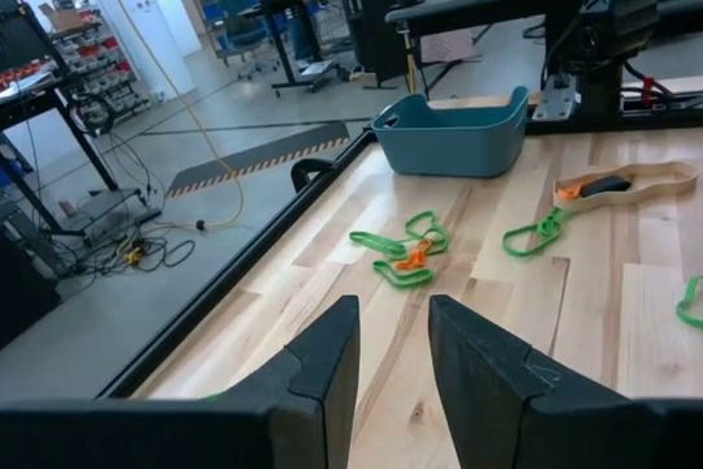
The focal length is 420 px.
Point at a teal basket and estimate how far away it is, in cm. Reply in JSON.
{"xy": [440, 142], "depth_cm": 55.3}
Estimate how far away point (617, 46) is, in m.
0.517
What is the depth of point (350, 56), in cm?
502.1
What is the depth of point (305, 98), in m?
4.430
